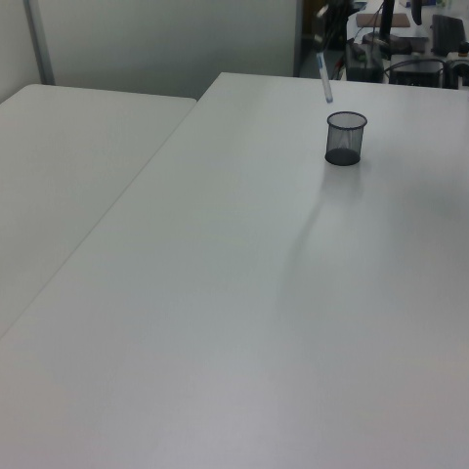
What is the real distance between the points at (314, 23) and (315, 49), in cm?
7.5
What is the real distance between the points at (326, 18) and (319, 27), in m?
0.029
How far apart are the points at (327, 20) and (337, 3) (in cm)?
3.8
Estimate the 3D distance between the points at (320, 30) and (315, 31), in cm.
2.5
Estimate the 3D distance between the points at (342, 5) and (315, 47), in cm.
10.1
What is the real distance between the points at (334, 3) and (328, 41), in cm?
10.5
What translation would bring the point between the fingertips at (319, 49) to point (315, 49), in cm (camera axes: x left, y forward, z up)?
1.2, -1.7, -0.5
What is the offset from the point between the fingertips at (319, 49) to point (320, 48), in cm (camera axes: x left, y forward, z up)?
0.1, -2.2, -0.5
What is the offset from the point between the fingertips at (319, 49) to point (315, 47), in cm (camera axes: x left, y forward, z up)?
1.3, -2.0, -0.2
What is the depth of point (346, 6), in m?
1.251
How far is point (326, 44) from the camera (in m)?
1.319
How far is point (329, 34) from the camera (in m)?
1.304
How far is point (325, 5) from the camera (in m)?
1.227
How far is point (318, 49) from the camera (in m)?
1.303
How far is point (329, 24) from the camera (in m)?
1.258
